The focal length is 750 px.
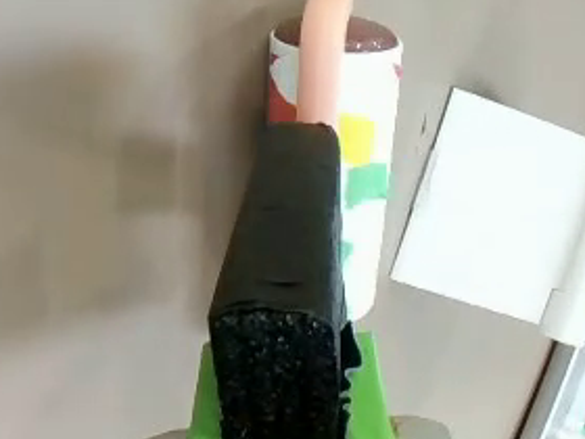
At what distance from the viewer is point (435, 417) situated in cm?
51.1

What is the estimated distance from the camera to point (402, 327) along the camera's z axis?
41.2 centimetres

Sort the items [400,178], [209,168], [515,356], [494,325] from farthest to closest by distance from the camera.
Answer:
[515,356] → [494,325] → [400,178] → [209,168]

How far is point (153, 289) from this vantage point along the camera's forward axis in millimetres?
244

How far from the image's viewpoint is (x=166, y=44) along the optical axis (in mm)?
213

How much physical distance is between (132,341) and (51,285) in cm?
4.5

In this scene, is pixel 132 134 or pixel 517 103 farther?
pixel 517 103

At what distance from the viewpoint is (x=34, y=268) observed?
0.20 m

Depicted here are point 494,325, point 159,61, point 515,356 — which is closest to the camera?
point 159,61

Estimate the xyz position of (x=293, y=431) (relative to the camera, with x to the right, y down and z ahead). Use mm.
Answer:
(0, 32, 112)

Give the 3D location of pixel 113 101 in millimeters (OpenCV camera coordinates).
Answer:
(-50, -33, 205)

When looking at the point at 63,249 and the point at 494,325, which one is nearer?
the point at 63,249

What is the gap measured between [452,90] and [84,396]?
0.760ft

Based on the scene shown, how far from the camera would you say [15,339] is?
204mm

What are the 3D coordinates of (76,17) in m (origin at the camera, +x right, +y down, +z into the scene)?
(-0.056, -0.052, 0.185)

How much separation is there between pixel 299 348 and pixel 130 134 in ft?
0.41

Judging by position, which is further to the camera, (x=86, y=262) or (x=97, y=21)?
(x=86, y=262)

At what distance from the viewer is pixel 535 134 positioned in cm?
36.8

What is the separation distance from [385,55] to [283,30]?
0.115 feet

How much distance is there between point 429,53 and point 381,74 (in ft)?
0.35

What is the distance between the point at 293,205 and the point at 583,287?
269 millimetres

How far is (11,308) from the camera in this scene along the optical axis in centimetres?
20.0

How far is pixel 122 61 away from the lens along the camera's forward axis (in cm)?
20.3
